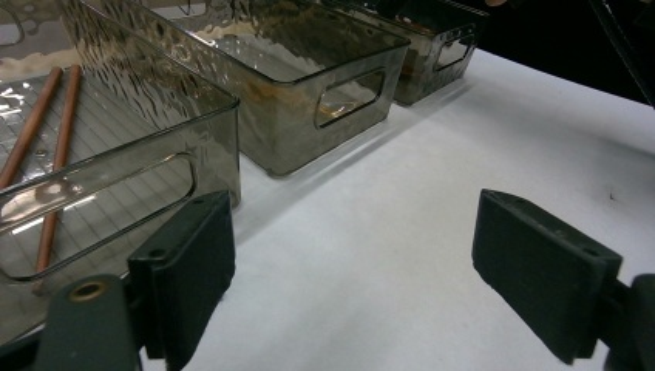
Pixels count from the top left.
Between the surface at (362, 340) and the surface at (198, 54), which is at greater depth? The surface at (198, 54)
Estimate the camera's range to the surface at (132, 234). Around 0.165 metres
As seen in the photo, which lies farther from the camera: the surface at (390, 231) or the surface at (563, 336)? The surface at (390, 231)
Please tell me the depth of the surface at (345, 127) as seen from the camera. Around 0.278 metres
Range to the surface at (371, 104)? Around 0.292 metres
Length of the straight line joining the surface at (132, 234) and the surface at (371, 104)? Around 0.208 metres
